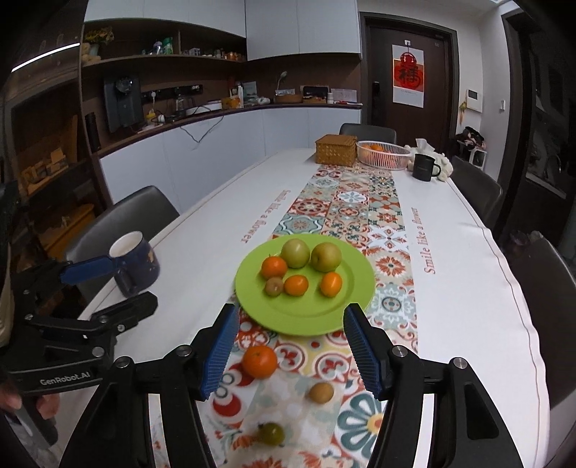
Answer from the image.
<question>Can you estimate how wide the green plate at pixel (x=313, y=314) actually is? Report lengths in centimetres. Leave out the unit.</question>
<answer>21.0</answer>
<question>The orange at pixel (x=259, y=359) — depth? Report lengths in centimetres. Leave out the unit.</question>
<answer>21.9</answer>
<question>distance from camera to the dark blue mug at pixel (x=133, y=262)? Report lengths in centimetres. Leave out the unit.</question>
<answer>30.9</answer>
<question>Where along the depth axis is the green plate at pixel (x=313, y=314), counting from the camera? Report lengths in centimetres. Leave out the unit.</question>
<answer>29.5</answer>
